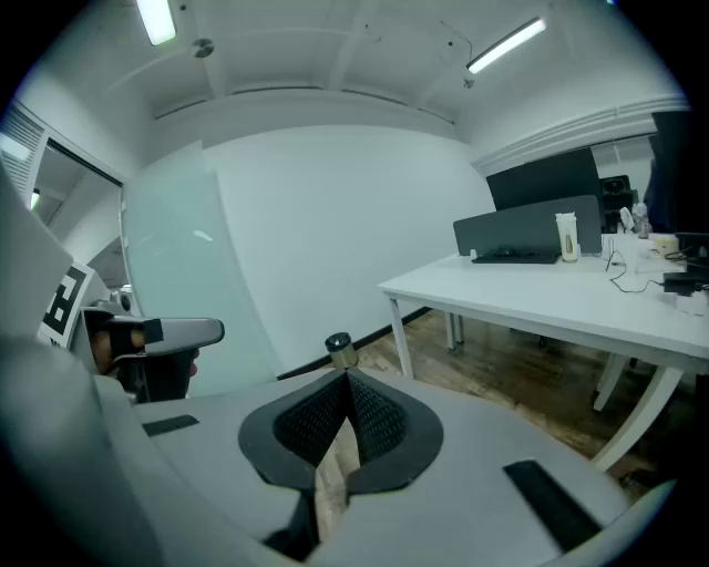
Taking depth into account, the spot at (x=407, y=352) and the spot at (x=359, y=303) are seventy-seven centimetres apart.
The distance from the camera to the spot at (x=386, y=188) is one hundred seventy-three centimetres.
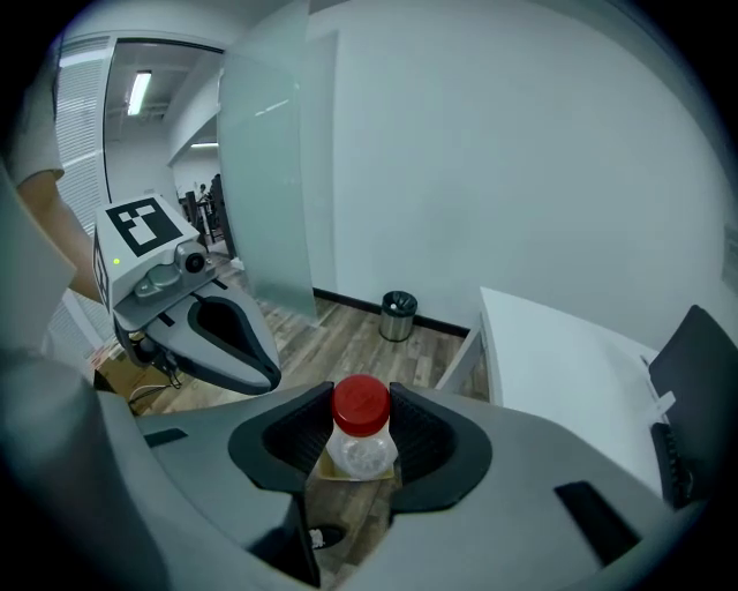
Taking depth into account, the spot at (x=385, y=275) and the spot at (x=255, y=351) are one hundred nineteen centimetres apart.
The distance from the camera to the spot at (x=281, y=314) is one hundred forty-six centimetres.
